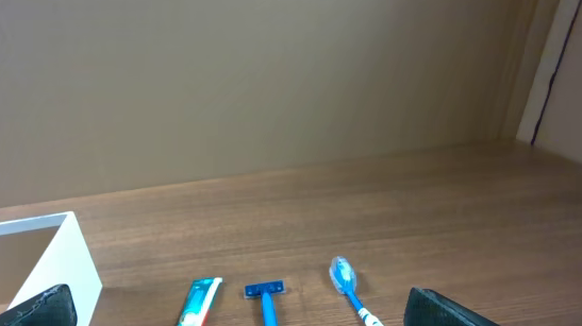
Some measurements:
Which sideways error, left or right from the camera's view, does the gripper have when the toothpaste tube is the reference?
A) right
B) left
A
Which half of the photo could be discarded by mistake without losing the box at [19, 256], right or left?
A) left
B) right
B
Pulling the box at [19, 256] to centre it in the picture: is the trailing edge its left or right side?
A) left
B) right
A
